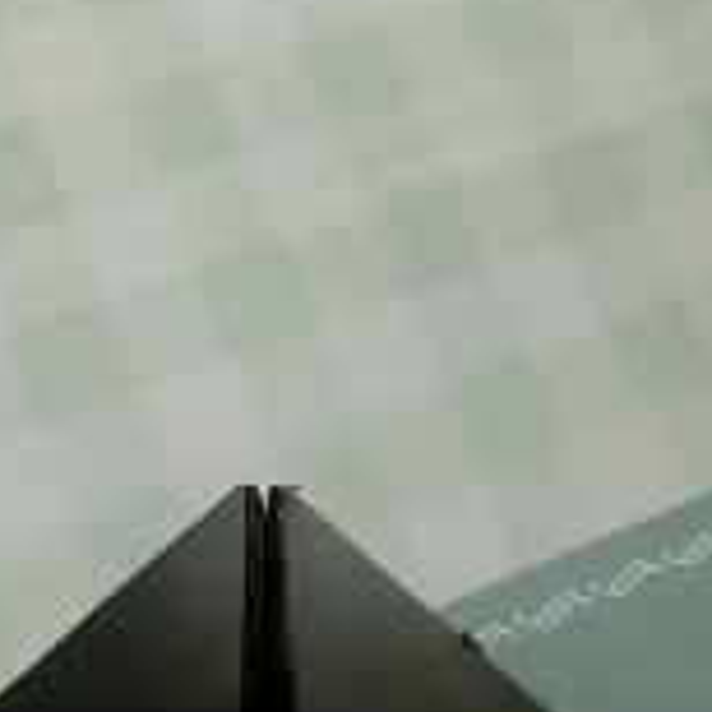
Point (x=20, y=501) — depth?
Answer: About 15.9 in.
Given 8 in, is point (x=492, y=251) nearer the camera than that?
Answer: No.
Please give distance of point (x=261, y=48) from point (x=580, y=372).
Answer: About 7.5 in.
If I'm looking through this camera, how far away is point (x=557, y=506)?
Answer: About 17.9 in.
From this vantage point, how far off is point (x=261, y=48)?
Answer: About 18.2 in.
What's the length of the vector from point (x=2, y=612) to point (x=39, y=62)?
Answer: About 8.5 in.
